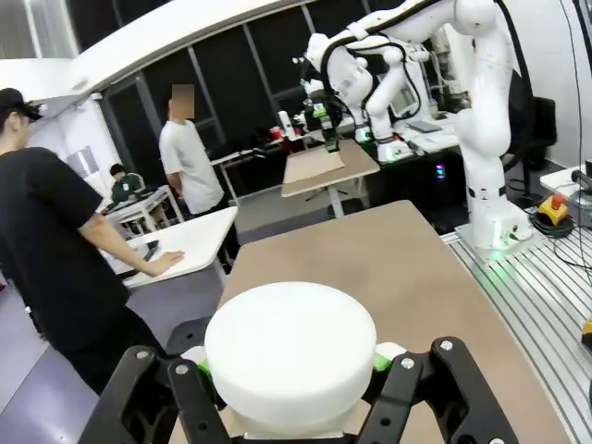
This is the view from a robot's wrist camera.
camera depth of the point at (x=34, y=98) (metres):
3.120
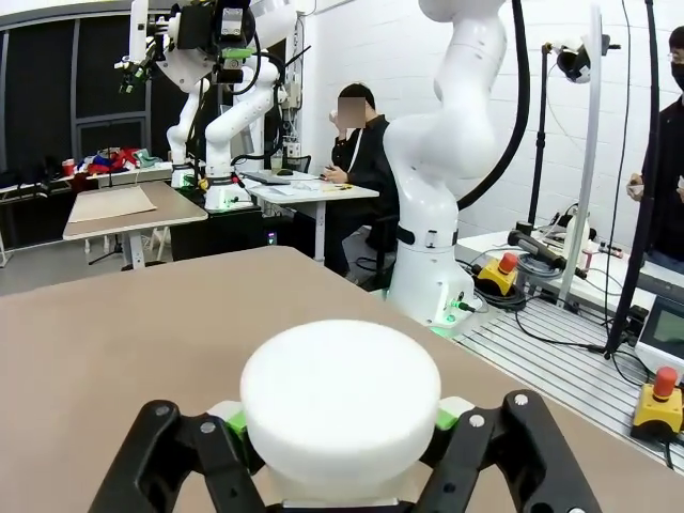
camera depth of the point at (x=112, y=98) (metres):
3.544
